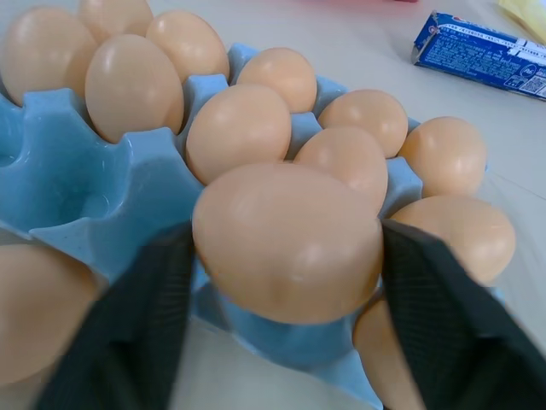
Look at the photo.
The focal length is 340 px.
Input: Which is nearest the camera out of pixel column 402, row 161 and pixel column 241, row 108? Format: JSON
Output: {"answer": "pixel column 241, row 108"}
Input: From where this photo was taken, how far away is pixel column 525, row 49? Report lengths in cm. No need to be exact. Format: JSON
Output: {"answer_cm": 29}
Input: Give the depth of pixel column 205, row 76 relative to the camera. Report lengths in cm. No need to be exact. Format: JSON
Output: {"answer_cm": 16}
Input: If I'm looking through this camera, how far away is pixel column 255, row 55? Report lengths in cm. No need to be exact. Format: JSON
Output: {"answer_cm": 17}
